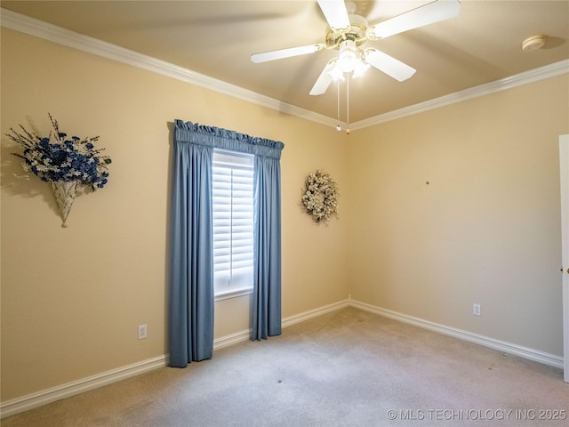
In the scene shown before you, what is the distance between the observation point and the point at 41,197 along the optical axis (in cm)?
214

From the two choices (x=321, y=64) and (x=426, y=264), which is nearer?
(x=321, y=64)

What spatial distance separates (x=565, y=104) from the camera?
265 cm

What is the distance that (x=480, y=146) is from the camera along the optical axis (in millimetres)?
3135

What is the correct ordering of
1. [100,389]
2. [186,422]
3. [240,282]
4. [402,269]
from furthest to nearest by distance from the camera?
1. [402,269]
2. [240,282]
3. [100,389]
4. [186,422]

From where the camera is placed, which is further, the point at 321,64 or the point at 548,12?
the point at 321,64

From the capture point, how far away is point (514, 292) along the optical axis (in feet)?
9.57

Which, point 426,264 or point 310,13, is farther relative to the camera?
point 426,264

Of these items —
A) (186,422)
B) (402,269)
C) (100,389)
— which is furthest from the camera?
(402,269)

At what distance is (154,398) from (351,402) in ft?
4.78

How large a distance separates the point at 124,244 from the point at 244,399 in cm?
155

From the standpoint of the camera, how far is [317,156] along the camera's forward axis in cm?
401

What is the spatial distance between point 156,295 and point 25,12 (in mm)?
2272

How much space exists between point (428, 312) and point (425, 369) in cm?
108

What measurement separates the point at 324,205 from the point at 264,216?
3.34ft

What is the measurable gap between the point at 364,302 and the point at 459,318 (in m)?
1.25

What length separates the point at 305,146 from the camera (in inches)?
152

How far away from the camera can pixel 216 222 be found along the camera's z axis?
3.01 metres

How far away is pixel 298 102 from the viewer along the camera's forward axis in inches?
140

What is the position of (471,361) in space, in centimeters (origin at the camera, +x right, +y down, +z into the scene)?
(173, 137, 274)

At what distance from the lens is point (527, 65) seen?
2.68m

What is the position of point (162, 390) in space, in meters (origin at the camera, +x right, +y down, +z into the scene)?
(-0.94, 1.37, 2.29)

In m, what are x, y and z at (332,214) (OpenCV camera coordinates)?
(0.68, 0.02, 4.18)
